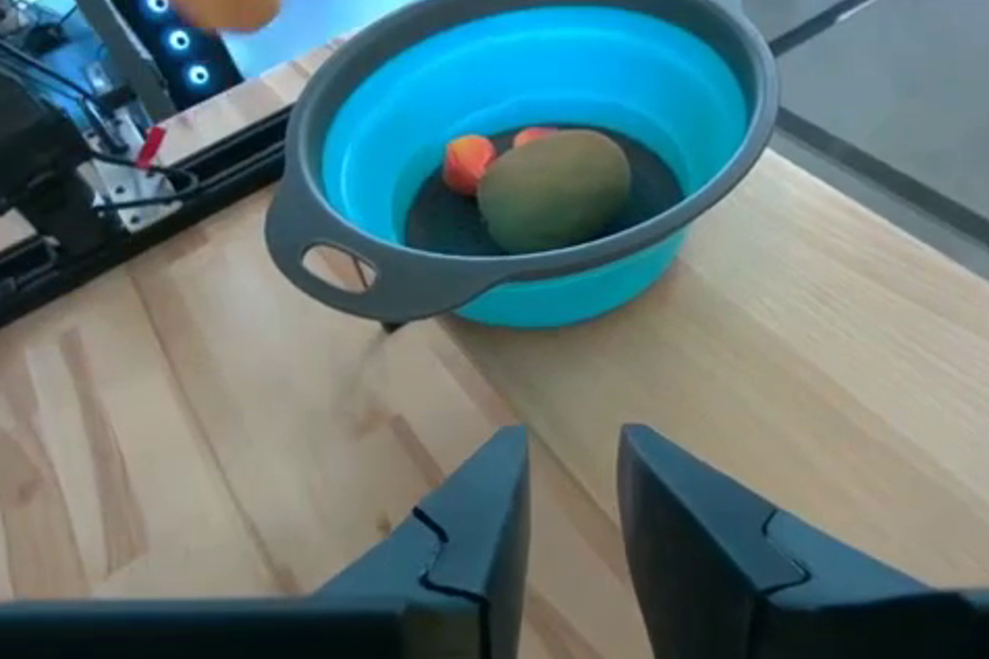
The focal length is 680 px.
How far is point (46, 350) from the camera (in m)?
0.549
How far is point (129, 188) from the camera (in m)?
0.613
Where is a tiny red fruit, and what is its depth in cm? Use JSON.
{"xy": [466, 163], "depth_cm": 33.7}
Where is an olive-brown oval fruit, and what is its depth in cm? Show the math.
Position in the image: (557, 186)
Endpoints: (480, 215), (630, 165)
Size in pixels = √((630 − 480)² + (215 − 165)²) = 158 px
Actual size ≈ 6.9 cm
Distance = focal length × actual size ÷ size in pixels = 680 × 6.9 ÷ 158 = 29.7 cm
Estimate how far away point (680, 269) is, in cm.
31.6
